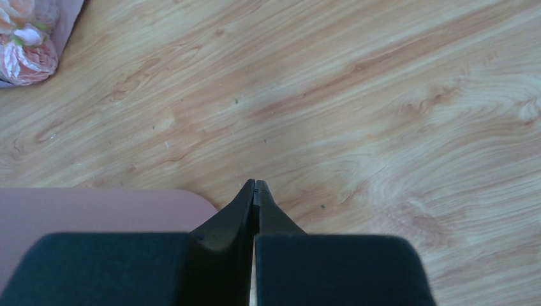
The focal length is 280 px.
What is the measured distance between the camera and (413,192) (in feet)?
0.725

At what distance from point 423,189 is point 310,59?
6.11 inches

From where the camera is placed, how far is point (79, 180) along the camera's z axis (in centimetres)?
32.8

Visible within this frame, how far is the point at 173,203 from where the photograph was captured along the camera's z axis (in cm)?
25.2

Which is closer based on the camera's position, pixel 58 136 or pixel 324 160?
pixel 324 160

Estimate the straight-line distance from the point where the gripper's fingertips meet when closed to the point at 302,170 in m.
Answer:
0.108

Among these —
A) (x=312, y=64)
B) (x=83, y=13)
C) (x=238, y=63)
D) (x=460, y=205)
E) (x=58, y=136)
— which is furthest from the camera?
(x=83, y=13)

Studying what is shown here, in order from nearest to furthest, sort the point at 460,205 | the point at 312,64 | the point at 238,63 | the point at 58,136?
the point at 460,205, the point at 312,64, the point at 238,63, the point at 58,136

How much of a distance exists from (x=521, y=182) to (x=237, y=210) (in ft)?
0.732

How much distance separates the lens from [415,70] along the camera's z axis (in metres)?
0.238

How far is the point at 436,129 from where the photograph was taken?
0.224 metres

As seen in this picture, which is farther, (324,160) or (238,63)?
(238,63)

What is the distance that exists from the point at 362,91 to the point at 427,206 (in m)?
0.111

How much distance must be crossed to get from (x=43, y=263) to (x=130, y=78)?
0.350 m

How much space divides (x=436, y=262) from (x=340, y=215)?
0.077 meters

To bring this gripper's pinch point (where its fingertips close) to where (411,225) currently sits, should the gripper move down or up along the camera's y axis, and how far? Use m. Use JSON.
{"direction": "down", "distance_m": 0.040}

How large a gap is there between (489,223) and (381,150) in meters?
0.092

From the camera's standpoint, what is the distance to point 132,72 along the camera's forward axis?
1.100 ft

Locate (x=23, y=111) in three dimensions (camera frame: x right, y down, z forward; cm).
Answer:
(-34.4, -5.7, 38.2)

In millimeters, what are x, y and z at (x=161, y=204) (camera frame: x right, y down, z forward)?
(-95, 48, 244)

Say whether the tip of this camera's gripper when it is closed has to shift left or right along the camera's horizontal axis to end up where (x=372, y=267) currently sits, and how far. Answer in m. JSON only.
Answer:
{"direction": "right", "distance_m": 0.018}

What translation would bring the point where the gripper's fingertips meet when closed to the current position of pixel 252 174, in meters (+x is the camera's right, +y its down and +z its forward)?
(-0.009, 0.003, 0.115)

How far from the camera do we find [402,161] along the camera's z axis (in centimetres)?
22.7

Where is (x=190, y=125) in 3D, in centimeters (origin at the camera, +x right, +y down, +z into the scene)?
(-8.4, -2.8, 29.6)

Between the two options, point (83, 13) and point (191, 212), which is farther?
point (83, 13)

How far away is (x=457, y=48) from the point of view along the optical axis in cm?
23.0

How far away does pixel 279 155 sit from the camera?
10.24 inches
